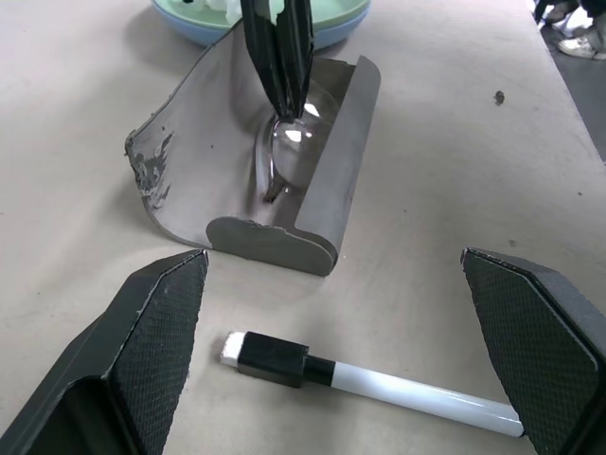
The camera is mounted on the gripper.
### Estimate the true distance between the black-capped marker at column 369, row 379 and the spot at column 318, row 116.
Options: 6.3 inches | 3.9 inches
6.3 inches

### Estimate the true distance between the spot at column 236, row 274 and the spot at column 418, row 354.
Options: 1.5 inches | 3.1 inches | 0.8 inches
3.1 inches

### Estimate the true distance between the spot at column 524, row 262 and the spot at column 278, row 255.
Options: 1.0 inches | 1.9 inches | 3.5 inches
3.5 inches

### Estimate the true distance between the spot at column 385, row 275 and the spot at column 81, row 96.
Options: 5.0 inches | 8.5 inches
8.5 inches

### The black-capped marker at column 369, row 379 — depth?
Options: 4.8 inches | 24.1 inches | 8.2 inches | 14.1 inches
4.8 inches

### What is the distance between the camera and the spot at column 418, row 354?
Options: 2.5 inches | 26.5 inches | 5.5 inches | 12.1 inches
5.5 inches

